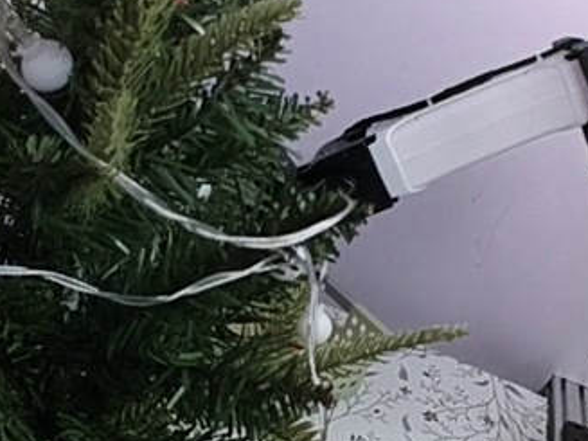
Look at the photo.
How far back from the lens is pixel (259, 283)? ~0.209 metres
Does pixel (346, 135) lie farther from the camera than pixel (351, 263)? no
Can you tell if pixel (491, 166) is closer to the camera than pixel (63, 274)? no
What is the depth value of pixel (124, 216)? ~0.195 metres
